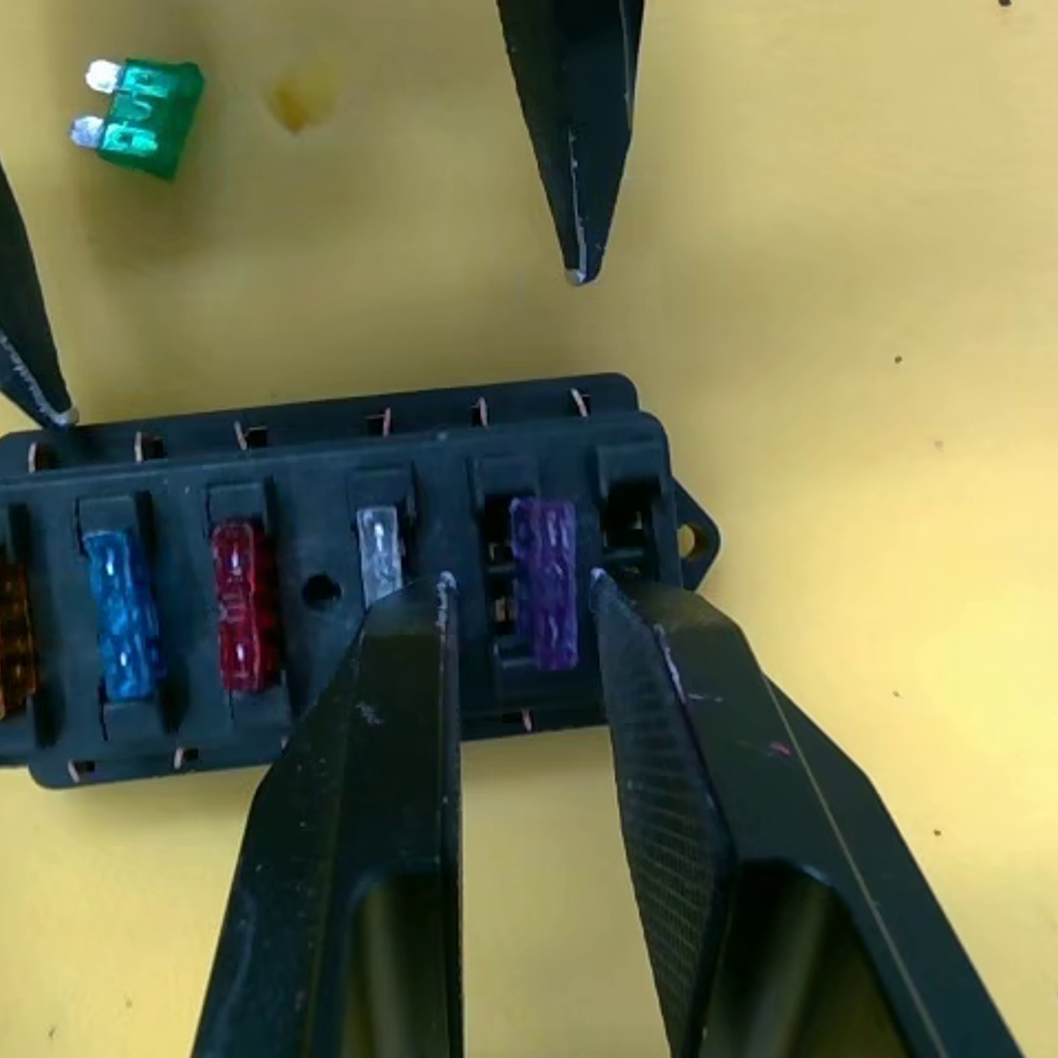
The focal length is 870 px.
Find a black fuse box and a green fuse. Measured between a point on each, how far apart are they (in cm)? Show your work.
Black fuse box: at (322, 578), depth ~ 10.8 cm
Green fuse: at (144, 113), depth ~ 13.2 cm
Gap across the image ~ 7.7 cm
Depth gap = 13.2 - 10.8 = 2.4 cm
Distance = sqrt(gap across the image**2 + depth gap**2) = sqrt(7.7**2 + 2.4**2) = 8.1 cm
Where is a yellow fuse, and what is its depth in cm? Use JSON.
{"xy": [305, 95], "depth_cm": 14.1}
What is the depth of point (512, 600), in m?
0.108
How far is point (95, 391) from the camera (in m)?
0.135
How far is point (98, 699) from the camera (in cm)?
10.5
